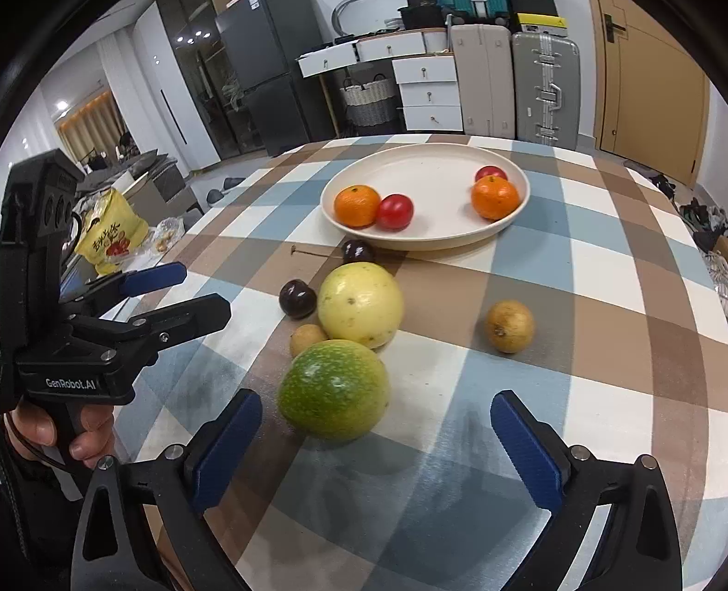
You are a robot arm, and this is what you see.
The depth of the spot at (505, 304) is 16 cm.
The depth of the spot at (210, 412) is 20 cm.
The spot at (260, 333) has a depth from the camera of 24 cm.
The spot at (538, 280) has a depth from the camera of 20 cm.
